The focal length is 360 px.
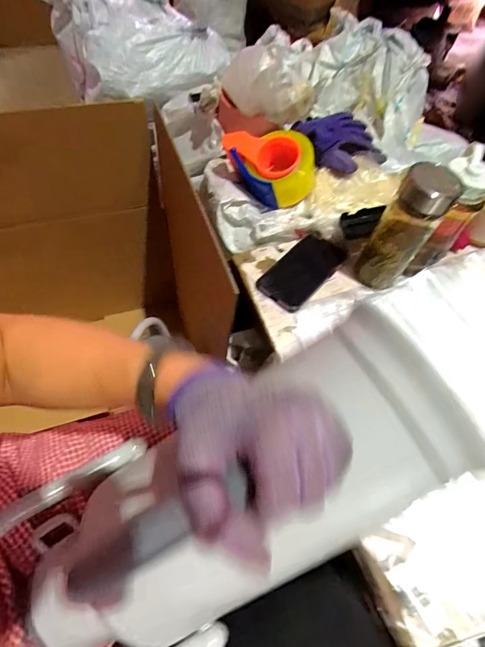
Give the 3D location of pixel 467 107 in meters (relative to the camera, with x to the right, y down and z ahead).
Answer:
(1.255, -1.205, 1.996)

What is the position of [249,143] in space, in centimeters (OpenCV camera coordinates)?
(1.2, -31.4, 62.4)

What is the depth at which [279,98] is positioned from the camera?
653mm

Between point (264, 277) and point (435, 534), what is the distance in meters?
0.408

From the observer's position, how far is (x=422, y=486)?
0.268 m

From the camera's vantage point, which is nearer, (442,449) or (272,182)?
(442,449)

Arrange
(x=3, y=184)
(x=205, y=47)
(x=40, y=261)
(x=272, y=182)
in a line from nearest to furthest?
(x=272, y=182), (x=3, y=184), (x=205, y=47), (x=40, y=261)

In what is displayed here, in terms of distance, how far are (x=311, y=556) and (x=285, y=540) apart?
0.031m

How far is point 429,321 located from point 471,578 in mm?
338

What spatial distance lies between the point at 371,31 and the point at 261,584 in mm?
1326

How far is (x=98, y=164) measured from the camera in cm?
109.6

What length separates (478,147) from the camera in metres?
0.488

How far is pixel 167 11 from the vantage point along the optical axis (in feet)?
2.918

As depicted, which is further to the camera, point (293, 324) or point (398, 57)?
point (398, 57)

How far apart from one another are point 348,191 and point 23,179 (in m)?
0.646

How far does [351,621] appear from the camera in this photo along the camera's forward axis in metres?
0.375

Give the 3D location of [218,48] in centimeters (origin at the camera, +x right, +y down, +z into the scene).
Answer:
(-5.6, -63.4, 82.6)

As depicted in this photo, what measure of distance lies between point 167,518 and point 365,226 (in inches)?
22.07

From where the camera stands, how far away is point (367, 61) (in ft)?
2.881

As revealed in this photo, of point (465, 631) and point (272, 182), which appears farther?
point (272, 182)

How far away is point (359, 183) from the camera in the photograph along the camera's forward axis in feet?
2.142

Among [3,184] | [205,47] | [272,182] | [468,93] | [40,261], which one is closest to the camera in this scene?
[272,182]

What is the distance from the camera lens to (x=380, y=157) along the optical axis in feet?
2.260
